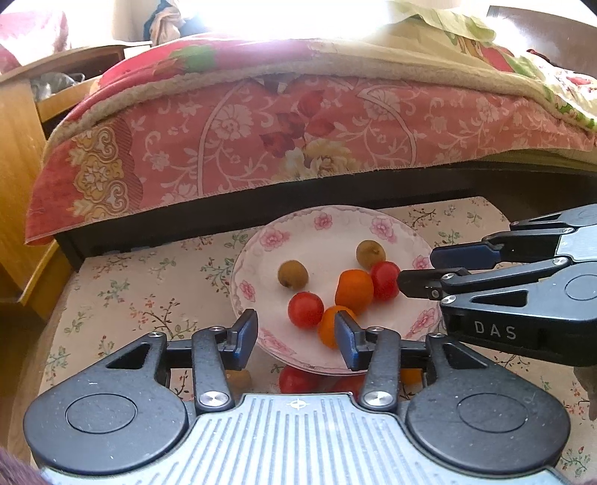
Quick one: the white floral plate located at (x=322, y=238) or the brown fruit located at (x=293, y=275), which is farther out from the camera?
The white floral plate.
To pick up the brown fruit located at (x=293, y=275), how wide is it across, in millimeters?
28 mm.
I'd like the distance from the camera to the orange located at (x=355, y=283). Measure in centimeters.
21.3 cm.
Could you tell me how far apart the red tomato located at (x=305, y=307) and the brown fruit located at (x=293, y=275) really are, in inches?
1.6 in.
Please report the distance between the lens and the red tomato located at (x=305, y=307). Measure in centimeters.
21.0 cm.
